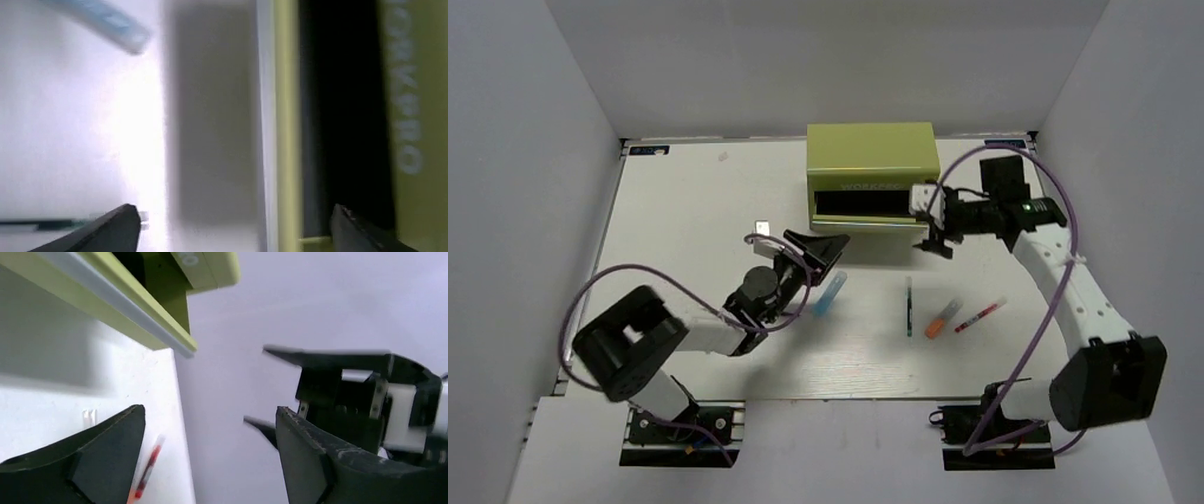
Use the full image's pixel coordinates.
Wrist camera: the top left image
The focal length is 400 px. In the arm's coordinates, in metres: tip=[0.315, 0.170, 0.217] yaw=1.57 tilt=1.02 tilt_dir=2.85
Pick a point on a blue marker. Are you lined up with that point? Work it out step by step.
Blue marker: pixel (77, 0)
Going straight down, the gripper lands at: (140, 206)
Gap right in the image ≈ -0.054 m
Gap up in the image ≈ 0.160 m
Image right, in the arm's axes = (cos(yaw), sin(yaw)) = (cos(1.57), sin(1.57)) = (0.001, 1.000)
Image up, in the arm's axes = (-sin(yaw), cos(yaw)) = (-1.000, 0.001)
Move = gap right × image right + gap up × image up = -0.054 × (0.001, 1.000) + 0.160 × (-1.000, 0.001) = (-0.160, -0.054) m
Target = tip + move = (0.315, 0.170) + (-0.160, -0.054) = (0.155, 0.116) m
Distance to move = √((-0.160)² + (-0.054)²) = 0.169 m
Lined up (within 0.02 m)? 0.169 ≥ 0.02, so no
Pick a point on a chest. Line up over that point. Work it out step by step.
Chest: pixel (445, 94)
Going straight down, the gripper lands at: (140, 206)
Gap right in the image ≈ 0.129 m
Gap up in the image ≈ 0.064 m
Image right, in the arm's axes = (cos(yaw), sin(yaw)) = (cos(1.57), sin(1.57)) = (0.001, 1.000)
Image up, in the arm's axes = (-sin(yaw), cos(yaw)) = (-1.000, 0.001)
Move = gap right × image right + gap up × image up = 0.129 × (0.001, 1.000) + 0.064 × (-1.000, 0.001) = (-0.064, 0.129) m
Target = tip + move = (0.315, 0.170) + (-0.064, 0.129) = (0.251, 0.299) m
Distance to move = √((-0.064)² + 0.129²) = 0.144 m
Lined up before the move (within 0.02 m)? 0.144 ≥ 0.02, so no
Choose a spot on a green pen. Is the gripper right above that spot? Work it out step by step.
Green pen: pixel (11, 224)
Going straight down, the gripper lands at: (140, 206)
Gap right in the image ≈ -0.094 m
Gap up in the image ≈ -0.014 m
Image right, in the arm's axes = (cos(yaw), sin(yaw)) = (cos(1.57), sin(1.57)) = (0.001, 1.000)
Image up, in the arm's axes = (-sin(yaw), cos(yaw)) = (-1.000, 0.001)
Move = gap right × image right + gap up × image up = -0.094 × (0.001, 1.000) + (-0.014) × (-1.000, 0.001) = (0.014, -0.094) m
Target = tip + move = (0.315, 0.170) + (0.014, -0.094) = (0.329, 0.076) m
Distance to move = √(0.014² + (-0.094)²) = 0.095 m
Lined up (within 0.02 m)? 0.095 ≥ 0.02, so no
